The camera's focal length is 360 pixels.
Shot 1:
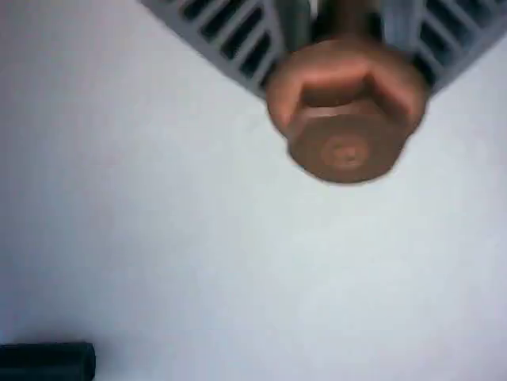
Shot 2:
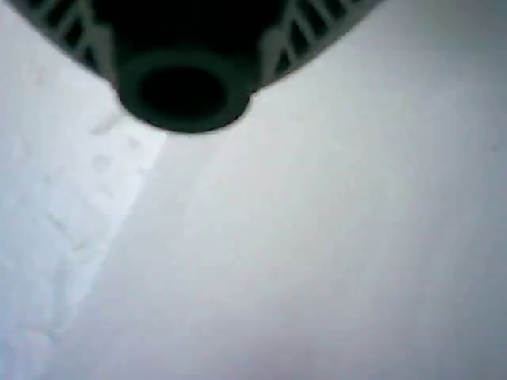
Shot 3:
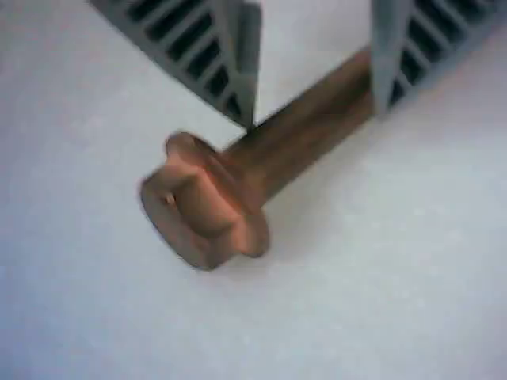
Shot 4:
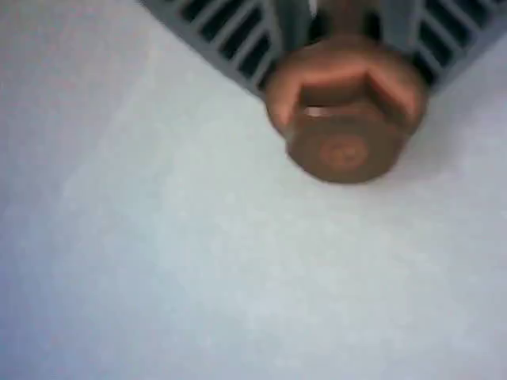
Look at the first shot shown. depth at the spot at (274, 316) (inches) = 10
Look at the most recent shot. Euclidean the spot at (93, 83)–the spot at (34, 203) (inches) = 2
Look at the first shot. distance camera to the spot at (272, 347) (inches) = 10
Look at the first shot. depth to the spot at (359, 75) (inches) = 3
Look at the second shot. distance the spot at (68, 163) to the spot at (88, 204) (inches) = 1
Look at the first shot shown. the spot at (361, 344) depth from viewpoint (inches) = 10
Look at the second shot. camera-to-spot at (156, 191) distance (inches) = 9
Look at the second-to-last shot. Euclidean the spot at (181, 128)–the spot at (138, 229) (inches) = 2
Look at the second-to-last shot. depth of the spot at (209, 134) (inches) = 6
